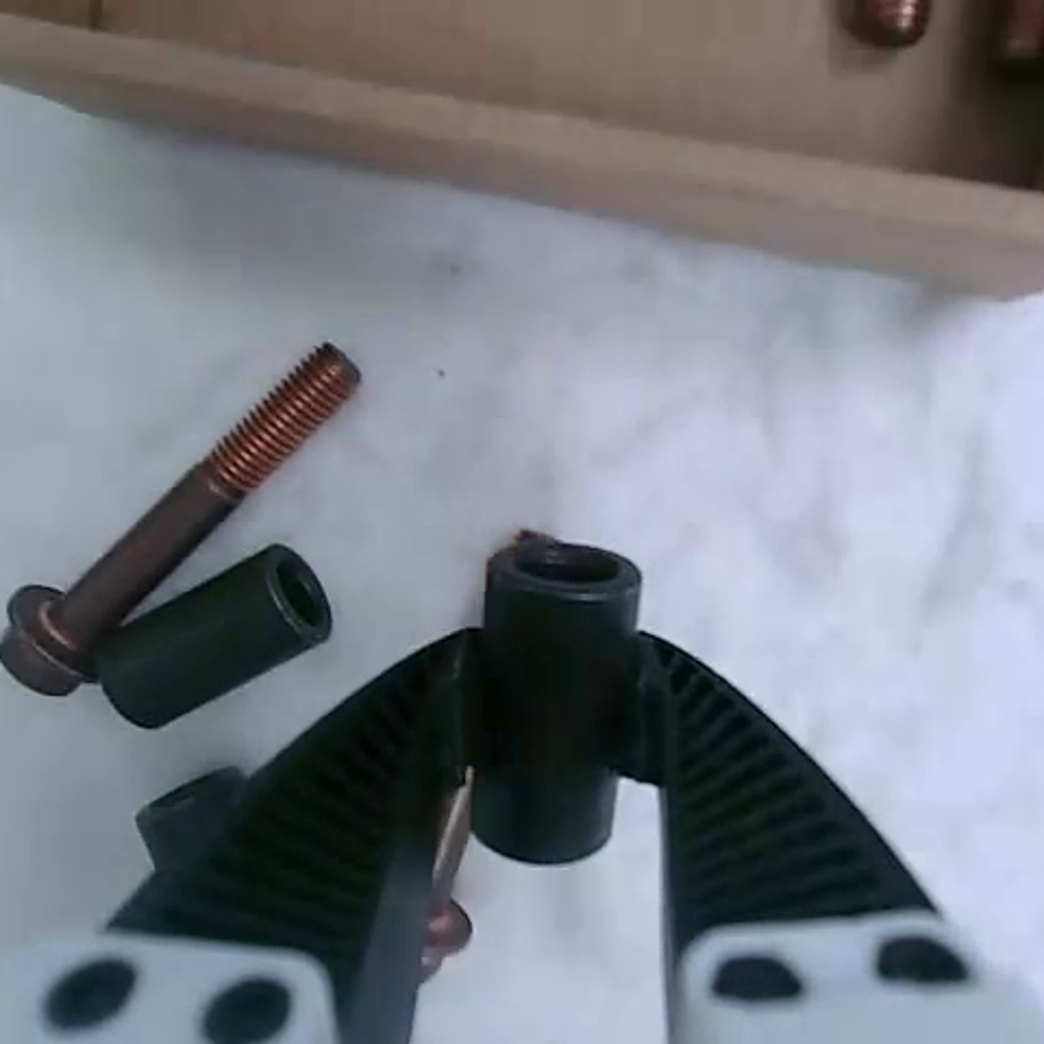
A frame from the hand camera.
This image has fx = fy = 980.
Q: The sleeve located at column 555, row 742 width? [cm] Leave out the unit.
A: 2
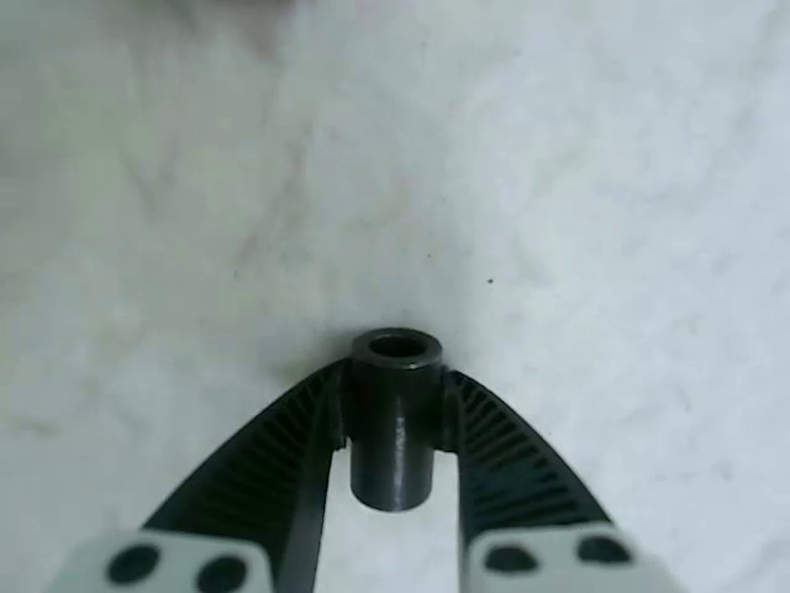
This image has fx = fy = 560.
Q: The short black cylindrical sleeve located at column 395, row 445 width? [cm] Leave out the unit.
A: 2
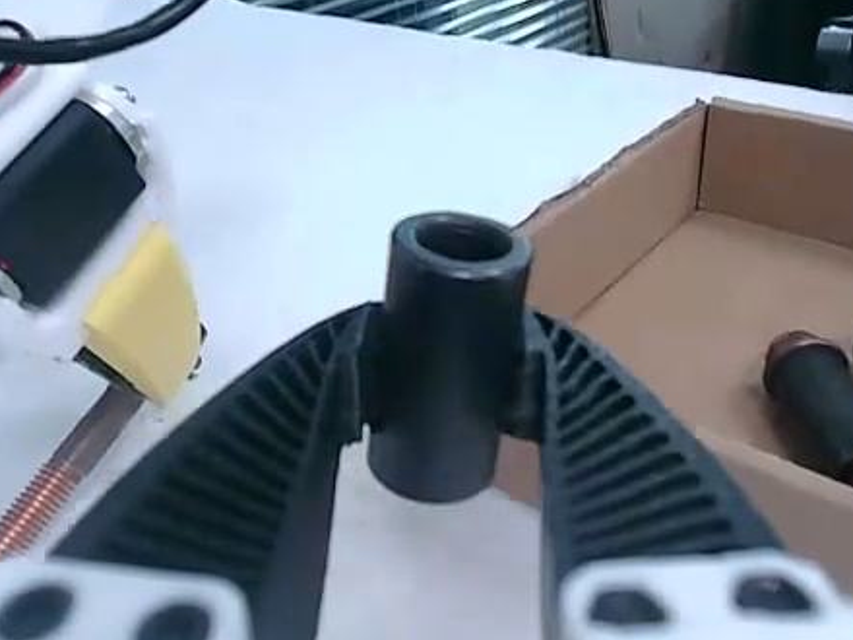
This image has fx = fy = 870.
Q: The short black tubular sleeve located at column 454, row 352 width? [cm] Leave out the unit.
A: 2
